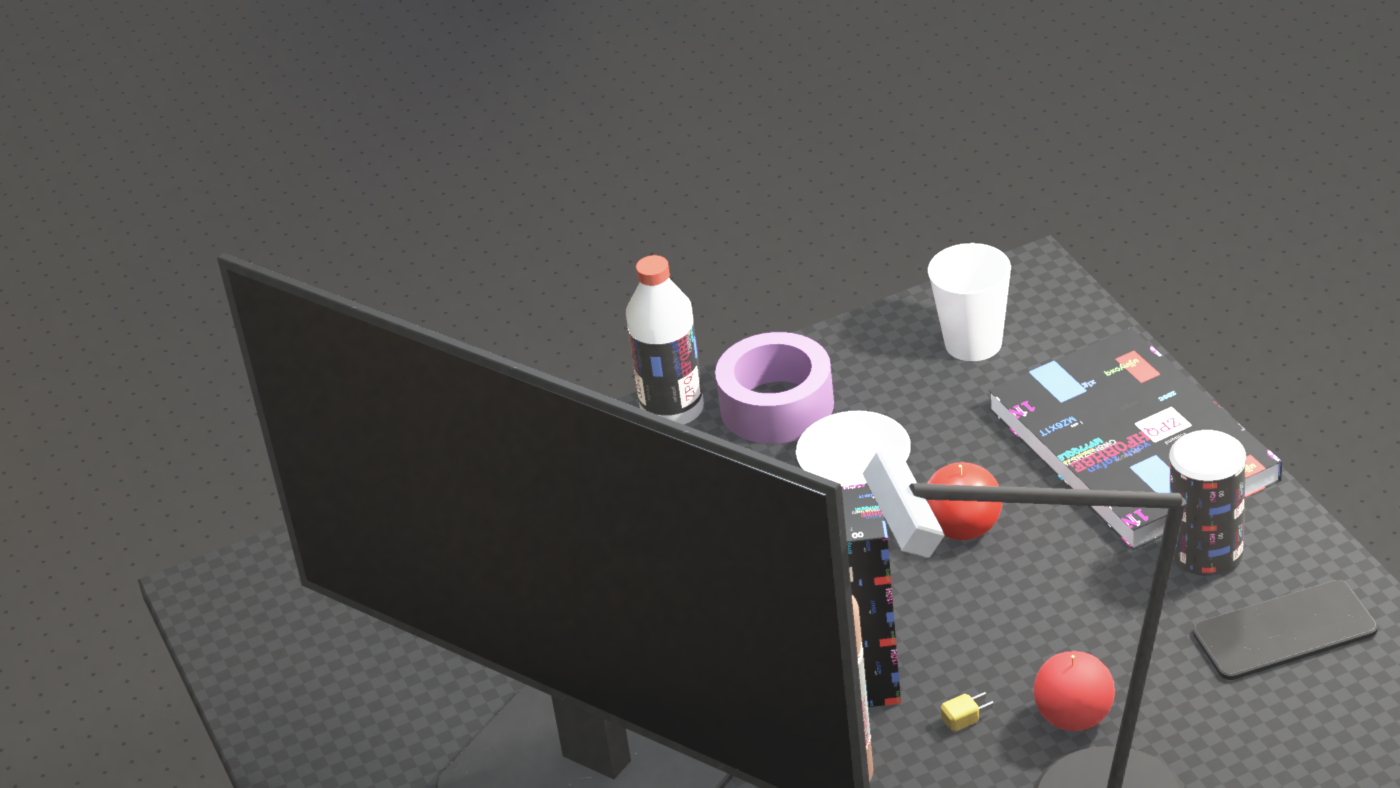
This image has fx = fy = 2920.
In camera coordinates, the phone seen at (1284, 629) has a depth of 2.5 m.
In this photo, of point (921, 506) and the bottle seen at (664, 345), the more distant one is the bottle seen at (664, 345).
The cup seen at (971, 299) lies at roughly 2.8 m from the camera.
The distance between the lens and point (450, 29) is 4.9 m.
